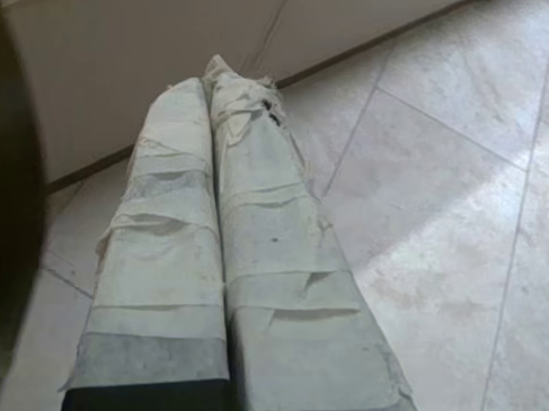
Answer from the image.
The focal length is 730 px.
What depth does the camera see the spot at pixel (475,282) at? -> About 126.4 centimeters.
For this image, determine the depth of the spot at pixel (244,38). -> About 106.7 centimeters.
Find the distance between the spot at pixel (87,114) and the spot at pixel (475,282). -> About 69.9 centimeters.
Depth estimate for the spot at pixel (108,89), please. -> About 92.8 centimeters.
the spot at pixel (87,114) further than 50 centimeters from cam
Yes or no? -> Yes.
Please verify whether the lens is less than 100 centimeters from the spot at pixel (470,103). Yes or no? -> No.
